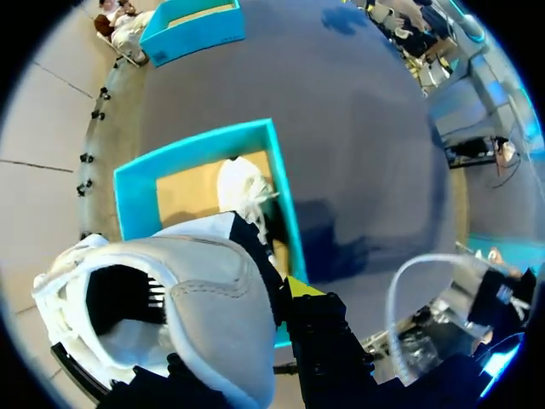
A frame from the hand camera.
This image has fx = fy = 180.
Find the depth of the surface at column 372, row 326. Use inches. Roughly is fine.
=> approx. 16 inches
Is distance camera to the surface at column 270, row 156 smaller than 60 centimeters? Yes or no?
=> yes
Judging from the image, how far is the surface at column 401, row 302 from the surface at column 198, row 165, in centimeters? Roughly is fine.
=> approx. 70 centimeters
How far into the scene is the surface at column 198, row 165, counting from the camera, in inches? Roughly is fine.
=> approx. 15 inches
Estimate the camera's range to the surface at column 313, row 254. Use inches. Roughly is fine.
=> approx. 15 inches
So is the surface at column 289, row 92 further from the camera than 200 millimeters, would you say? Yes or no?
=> yes
